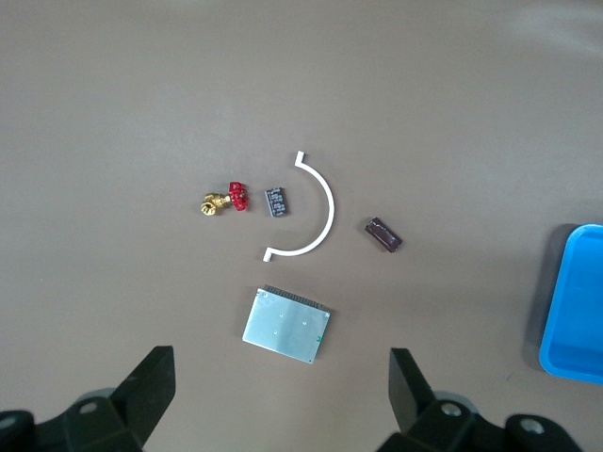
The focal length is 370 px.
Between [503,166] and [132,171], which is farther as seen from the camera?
[132,171]

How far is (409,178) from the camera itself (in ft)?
2.052

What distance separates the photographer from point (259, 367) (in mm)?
676

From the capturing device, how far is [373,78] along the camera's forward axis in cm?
61.3

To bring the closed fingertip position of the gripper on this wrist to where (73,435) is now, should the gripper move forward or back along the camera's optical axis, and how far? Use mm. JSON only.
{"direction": "back", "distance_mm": 71}

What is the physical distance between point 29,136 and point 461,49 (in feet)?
2.535

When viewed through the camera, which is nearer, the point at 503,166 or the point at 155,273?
the point at 503,166

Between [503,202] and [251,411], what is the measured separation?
23.25 inches

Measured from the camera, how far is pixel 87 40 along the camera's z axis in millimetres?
636

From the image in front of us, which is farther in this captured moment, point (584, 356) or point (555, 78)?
point (584, 356)

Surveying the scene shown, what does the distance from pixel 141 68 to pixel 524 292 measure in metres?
0.775

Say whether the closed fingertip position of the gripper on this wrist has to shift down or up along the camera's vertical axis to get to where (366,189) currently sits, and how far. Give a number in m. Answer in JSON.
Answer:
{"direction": "up", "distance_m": 0.132}

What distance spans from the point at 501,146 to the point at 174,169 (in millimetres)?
565

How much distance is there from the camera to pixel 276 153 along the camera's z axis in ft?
2.083

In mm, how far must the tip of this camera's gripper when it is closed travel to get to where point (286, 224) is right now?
488

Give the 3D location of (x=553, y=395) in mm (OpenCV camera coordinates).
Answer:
(445, 295, 647)

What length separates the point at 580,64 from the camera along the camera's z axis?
0.591m

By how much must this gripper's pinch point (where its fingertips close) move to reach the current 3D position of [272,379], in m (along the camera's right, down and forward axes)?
(-0.049, 0.215, 0.512)

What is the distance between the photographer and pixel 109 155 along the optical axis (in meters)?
0.653

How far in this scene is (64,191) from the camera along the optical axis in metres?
0.665

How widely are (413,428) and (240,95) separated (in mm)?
621

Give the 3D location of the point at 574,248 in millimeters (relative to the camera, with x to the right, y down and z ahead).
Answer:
(439, 30, 589)

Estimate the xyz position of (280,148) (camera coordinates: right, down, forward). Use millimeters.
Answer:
(-42, -142, 634)

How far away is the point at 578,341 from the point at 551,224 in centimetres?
21.2

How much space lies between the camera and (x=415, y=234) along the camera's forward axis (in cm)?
63.4
